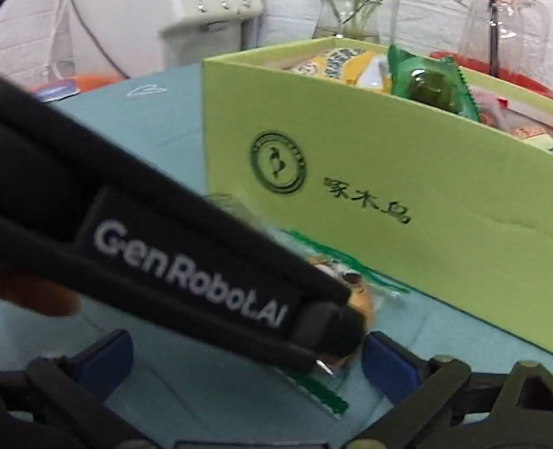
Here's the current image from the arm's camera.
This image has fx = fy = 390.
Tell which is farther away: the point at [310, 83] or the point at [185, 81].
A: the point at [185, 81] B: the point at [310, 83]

A

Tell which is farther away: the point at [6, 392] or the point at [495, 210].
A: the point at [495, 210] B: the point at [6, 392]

A

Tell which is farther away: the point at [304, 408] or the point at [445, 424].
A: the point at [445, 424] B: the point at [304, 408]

B

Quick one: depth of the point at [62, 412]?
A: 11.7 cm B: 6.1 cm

B

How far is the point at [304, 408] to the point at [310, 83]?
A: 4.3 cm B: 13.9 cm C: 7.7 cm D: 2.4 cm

B

